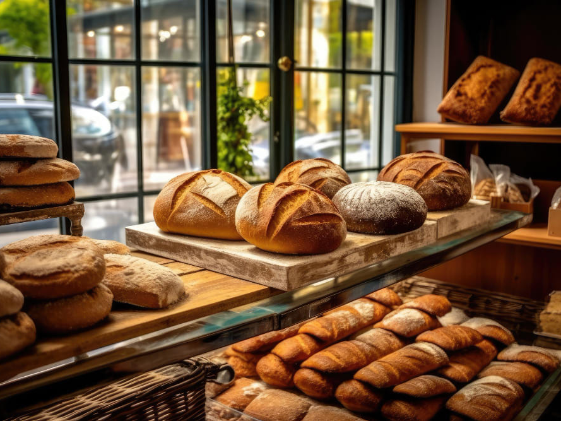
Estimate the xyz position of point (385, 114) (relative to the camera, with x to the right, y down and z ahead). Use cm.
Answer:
(66, -60, 372)

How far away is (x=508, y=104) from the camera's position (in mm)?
2608

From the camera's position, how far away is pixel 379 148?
12.1 feet

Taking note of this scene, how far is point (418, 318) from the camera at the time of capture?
74.1 inches

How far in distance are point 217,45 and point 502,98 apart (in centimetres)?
134

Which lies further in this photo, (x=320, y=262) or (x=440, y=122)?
(x=440, y=122)

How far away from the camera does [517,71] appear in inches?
109

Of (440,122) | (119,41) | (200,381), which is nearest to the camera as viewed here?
(200,381)

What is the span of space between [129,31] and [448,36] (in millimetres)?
1510

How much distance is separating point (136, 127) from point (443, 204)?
1.43m

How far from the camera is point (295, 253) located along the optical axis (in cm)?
124

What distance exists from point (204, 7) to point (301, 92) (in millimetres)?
723

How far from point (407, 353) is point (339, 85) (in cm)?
200

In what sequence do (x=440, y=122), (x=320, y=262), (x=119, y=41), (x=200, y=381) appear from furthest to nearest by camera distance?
(x=440, y=122), (x=119, y=41), (x=200, y=381), (x=320, y=262)

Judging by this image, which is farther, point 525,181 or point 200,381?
point 525,181

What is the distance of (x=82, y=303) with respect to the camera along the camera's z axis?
3.00ft

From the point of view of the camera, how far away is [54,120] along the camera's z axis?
2264 mm

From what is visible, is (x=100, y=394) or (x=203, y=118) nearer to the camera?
(x=100, y=394)

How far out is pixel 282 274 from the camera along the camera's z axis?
1.16 meters

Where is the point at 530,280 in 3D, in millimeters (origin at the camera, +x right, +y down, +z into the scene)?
(1133, 318, 2715)

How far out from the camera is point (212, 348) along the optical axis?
3.18 feet

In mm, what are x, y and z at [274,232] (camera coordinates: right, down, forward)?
(-12, 45, 1222)

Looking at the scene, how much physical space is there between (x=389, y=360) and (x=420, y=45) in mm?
2495
